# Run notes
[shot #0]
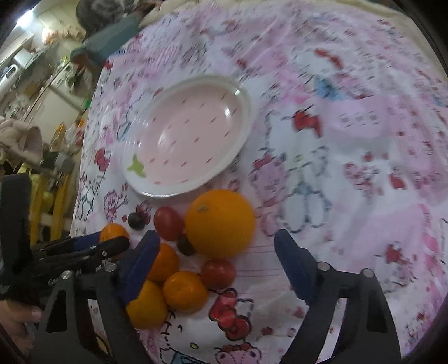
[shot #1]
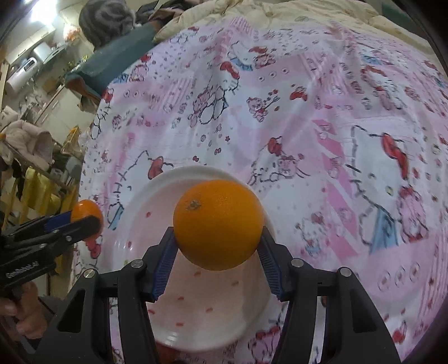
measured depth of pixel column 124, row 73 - 12.5 in.
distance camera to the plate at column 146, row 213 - 8.2 in.
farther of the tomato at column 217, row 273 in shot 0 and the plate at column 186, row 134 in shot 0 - The plate.
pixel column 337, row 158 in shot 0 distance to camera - 6.0 in.
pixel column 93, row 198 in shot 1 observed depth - 9.4 in.
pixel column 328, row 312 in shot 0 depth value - 1.7 in.
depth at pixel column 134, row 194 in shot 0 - 8.6 in.
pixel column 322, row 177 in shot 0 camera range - 5.9 in.
